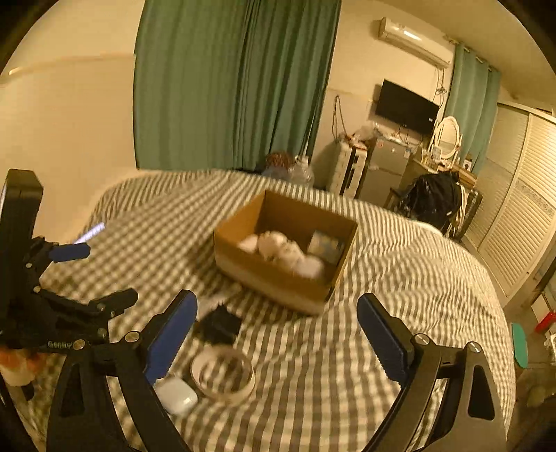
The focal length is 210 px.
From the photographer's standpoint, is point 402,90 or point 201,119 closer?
point 201,119

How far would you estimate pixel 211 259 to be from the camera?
424 millimetres

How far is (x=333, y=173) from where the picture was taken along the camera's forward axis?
6.479 ft

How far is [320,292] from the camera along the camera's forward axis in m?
0.310

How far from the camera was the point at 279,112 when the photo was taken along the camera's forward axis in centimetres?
214.7

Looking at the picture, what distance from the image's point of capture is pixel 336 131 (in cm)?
208.7

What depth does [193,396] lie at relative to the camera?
195 millimetres

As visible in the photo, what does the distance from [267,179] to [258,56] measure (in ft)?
6.627

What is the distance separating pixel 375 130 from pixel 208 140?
5.341ft

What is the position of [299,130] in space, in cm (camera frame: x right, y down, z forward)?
(25.0, -116.0, 222.9)

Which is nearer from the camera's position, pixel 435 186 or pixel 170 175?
pixel 170 175

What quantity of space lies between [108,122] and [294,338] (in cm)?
93.9

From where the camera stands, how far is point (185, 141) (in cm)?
129.9

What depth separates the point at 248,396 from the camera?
8.46 inches

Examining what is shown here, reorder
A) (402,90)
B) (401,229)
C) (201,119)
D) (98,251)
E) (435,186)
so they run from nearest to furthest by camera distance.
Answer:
1. (98,251)
2. (401,229)
3. (435,186)
4. (201,119)
5. (402,90)

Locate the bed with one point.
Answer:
(399, 313)

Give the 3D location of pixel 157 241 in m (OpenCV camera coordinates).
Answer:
(-0.229, 0.015, 0.363)

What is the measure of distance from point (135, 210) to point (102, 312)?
1.045 ft
